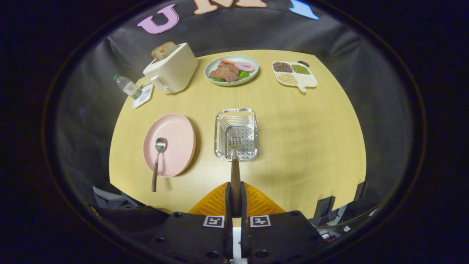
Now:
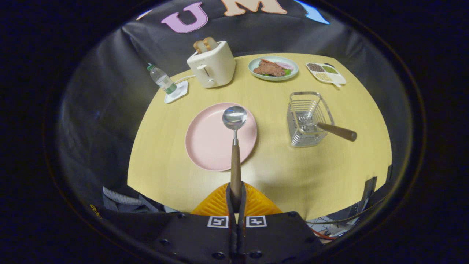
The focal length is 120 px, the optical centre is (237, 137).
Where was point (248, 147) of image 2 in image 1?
[188, 158]
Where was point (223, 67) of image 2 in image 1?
[175, 75]
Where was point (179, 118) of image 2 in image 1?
[142, 125]
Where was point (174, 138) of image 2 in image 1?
[138, 144]
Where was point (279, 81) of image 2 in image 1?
[233, 86]
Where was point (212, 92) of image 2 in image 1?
[170, 99]
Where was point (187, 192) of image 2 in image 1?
[150, 192]
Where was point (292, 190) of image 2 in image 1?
hidden
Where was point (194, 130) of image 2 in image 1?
[151, 139]
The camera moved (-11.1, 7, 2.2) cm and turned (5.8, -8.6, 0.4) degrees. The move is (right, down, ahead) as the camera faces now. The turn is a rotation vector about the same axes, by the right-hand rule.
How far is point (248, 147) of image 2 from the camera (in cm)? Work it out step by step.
In image 1: (188, 158)
Lens distortion: too large to triangulate
Depth ≈ 28.8 cm
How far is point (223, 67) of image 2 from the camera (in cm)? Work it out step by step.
In image 1: (175, 75)
Lens distortion: too large to triangulate
Depth ≈ 35.7 cm
